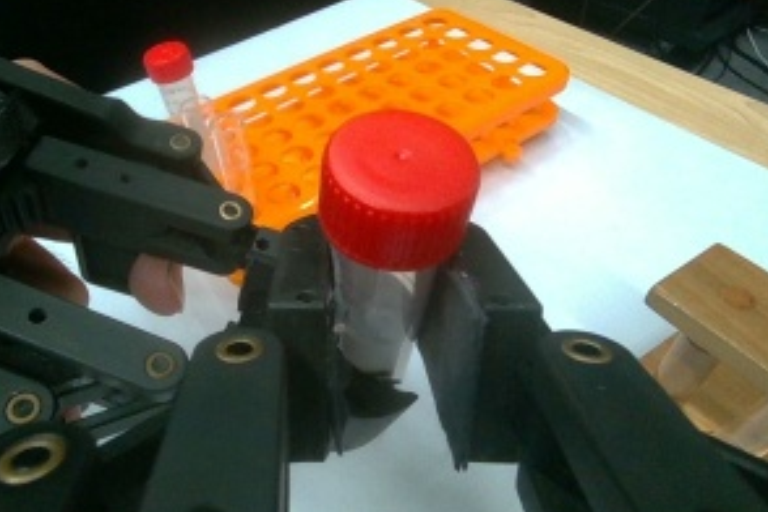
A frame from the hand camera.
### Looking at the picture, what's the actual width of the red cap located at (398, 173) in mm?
17 mm

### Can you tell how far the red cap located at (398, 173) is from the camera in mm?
63 mm

